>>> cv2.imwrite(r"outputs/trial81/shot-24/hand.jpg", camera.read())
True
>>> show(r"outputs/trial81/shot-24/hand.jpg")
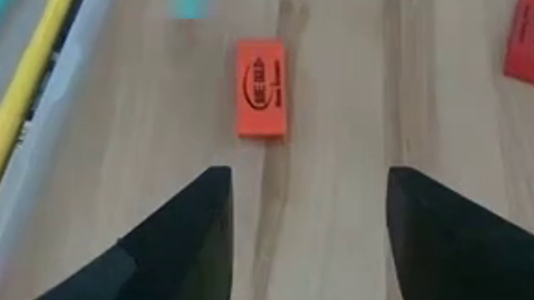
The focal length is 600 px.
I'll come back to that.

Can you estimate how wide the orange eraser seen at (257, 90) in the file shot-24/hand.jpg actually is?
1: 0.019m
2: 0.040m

1: 0.019m

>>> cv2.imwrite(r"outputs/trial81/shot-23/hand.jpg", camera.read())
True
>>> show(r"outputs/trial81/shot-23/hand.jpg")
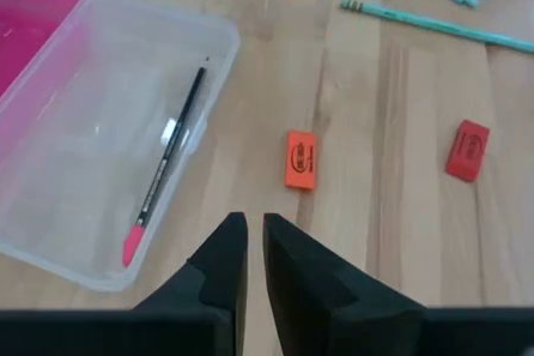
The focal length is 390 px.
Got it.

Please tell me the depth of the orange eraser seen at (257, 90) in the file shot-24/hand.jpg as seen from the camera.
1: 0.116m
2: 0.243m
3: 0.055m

2: 0.243m

